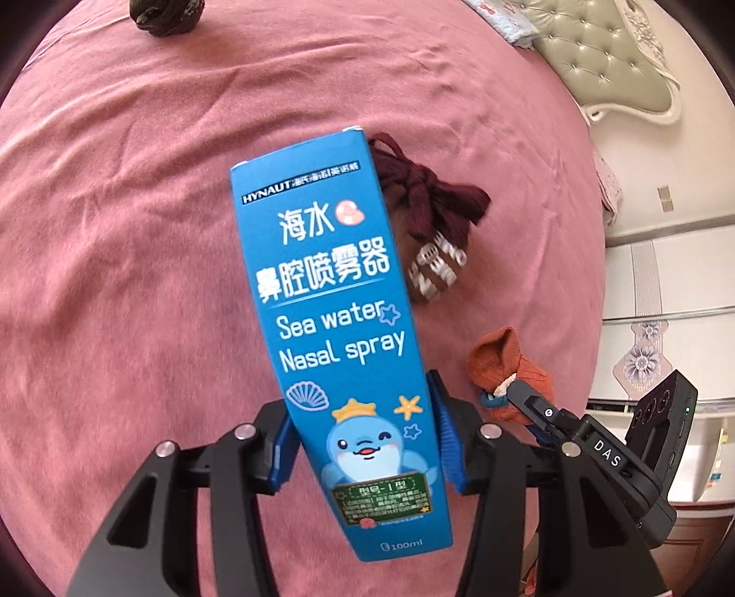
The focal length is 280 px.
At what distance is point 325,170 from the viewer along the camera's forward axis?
81mm

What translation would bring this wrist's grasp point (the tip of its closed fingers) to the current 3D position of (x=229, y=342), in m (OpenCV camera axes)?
(-0.071, -0.017, 0.001)

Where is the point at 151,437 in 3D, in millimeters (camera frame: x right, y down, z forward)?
(-112, 67, 102)

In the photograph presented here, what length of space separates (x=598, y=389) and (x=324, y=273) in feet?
5.43

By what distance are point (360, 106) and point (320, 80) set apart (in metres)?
0.04

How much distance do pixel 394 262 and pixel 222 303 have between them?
0.315ft

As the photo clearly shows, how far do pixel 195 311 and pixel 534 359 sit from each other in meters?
0.31

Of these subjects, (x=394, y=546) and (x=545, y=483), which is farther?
(x=394, y=546)

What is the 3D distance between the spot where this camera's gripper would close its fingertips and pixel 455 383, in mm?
101

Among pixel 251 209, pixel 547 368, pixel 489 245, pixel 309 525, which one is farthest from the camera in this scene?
pixel 547 368

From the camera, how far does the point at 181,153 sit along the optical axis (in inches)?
4.71

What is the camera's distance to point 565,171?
433 millimetres

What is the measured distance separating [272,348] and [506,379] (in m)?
0.17

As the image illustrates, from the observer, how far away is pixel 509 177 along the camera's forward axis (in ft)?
0.91

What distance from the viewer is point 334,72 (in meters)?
0.17

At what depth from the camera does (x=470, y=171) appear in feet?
0.78

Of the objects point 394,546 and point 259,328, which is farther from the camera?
point 259,328

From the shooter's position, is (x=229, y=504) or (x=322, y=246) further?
(x=322, y=246)

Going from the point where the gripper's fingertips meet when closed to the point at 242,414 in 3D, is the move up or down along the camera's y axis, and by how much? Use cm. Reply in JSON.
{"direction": "down", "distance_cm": 2.1}

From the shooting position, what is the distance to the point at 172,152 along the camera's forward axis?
4.58 inches

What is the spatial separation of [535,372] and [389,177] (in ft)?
0.58

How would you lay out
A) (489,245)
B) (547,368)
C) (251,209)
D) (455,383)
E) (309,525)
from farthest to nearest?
(547,368), (489,245), (455,383), (309,525), (251,209)

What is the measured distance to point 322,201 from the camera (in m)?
0.08

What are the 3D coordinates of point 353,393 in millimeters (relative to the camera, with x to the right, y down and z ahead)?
(-5, 27, 87)

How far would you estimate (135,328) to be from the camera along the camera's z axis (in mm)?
106

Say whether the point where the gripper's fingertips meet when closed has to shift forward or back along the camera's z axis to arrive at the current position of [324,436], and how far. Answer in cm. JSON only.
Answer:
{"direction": "back", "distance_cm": 4.3}

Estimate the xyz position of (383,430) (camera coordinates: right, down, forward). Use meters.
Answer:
(0.005, 0.041, 0.088)
